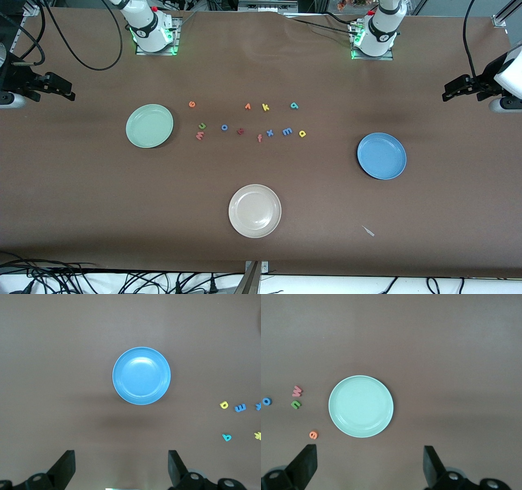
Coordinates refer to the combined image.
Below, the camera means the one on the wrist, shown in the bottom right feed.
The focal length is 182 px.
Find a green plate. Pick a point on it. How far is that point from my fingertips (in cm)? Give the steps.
Where the fingertips would meet: at (371, 449), depth: about 16.4 cm
Green plate: at (361, 406), depth: about 57.6 cm
Ahead = object depth - fingertip depth = 57.6 - 16.4 = 41.2 cm
Right of the fingertips: about -5.9 cm
Down from the fingertips: about 1.3 cm
Straight-line distance = sqrt(ahead^2 + right^2 + down^2) = sqrt(41.2^2 + (-5.9)^2 + 1.3^2) = 41.6 cm
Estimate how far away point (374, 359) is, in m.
0.552
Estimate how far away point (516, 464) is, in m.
0.597
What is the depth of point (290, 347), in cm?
55.5
